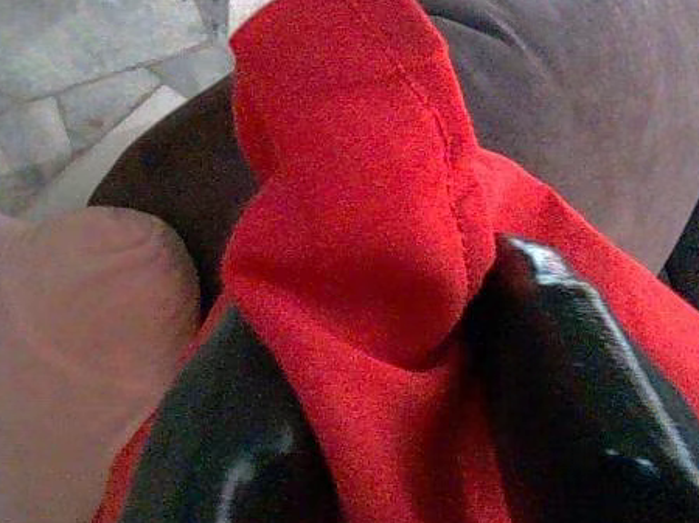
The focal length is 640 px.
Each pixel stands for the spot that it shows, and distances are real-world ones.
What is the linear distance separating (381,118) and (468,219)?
0.017 metres

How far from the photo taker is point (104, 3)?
26.57 inches

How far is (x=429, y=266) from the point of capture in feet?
0.221

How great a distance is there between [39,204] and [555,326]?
2.163 ft

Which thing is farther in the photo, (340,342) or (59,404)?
(59,404)

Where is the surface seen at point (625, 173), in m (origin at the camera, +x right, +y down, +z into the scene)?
(0.138, -0.044, 0.308)

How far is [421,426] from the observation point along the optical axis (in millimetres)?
70

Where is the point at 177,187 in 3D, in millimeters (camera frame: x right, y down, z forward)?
(-115, -50, 423)

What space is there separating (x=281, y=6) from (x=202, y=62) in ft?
2.444

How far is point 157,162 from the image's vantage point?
0.438m

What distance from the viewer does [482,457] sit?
0.259 feet

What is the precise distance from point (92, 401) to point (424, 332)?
0.381 m

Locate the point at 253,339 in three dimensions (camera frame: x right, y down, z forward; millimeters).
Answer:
(-10, 8, 64)

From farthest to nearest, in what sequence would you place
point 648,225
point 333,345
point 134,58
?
point 134,58 → point 648,225 → point 333,345

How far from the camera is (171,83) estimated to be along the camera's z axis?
73.5cm

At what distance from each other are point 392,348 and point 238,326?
1.7 cm

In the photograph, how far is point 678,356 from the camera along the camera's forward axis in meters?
0.108

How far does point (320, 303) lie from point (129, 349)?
0.362 m

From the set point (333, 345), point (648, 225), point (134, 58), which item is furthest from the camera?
point (134, 58)

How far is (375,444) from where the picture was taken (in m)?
0.063

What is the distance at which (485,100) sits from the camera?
0.824 ft

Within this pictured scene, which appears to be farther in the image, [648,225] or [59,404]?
[59,404]

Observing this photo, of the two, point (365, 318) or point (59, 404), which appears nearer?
point (365, 318)
